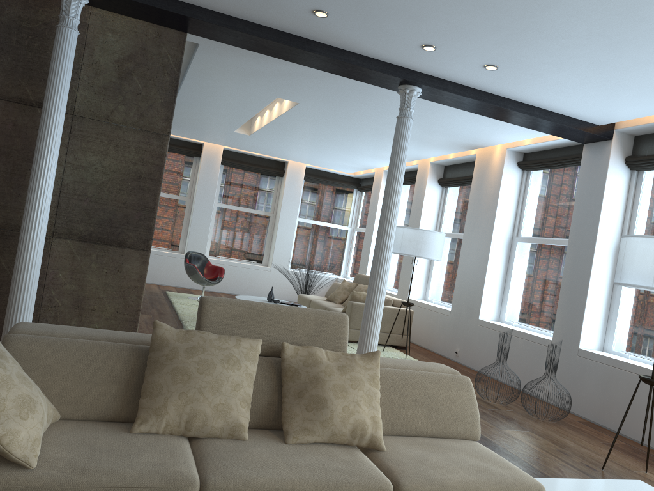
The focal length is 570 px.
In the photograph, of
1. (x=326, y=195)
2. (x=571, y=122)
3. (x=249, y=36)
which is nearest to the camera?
(x=249, y=36)

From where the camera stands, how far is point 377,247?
5.31 meters

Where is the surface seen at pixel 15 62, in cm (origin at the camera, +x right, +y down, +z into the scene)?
(-245, -143, 446)

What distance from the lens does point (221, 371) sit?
2487 millimetres

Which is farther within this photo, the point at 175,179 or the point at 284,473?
the point at 175,179

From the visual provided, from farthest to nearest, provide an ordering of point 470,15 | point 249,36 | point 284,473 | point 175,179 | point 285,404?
point 175,179 > point 249,36 > point 470,15 > point 285,404 > point 284,473

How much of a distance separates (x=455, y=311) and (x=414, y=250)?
139 centimetres

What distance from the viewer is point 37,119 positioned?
4.53 meters

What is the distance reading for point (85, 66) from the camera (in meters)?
4.63

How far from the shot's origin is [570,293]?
6.17m

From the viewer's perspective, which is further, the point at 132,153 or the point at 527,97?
the point at 527,97

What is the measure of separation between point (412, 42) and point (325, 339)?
272 cm

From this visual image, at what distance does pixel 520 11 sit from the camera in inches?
145

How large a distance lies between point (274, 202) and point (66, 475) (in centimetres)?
1076

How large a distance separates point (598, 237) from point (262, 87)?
4.05m

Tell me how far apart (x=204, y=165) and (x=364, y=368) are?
9497 mm

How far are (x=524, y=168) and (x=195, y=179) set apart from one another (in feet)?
22.7

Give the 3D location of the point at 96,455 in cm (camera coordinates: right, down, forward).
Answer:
(-84, 76, 206)

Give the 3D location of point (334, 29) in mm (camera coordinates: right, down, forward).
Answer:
(58, -1715, 4492)

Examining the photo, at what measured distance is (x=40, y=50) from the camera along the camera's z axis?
4513mm

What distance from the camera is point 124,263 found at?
4.80 meters

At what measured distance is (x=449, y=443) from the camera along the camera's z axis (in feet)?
9.47

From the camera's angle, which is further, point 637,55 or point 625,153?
point 625,153
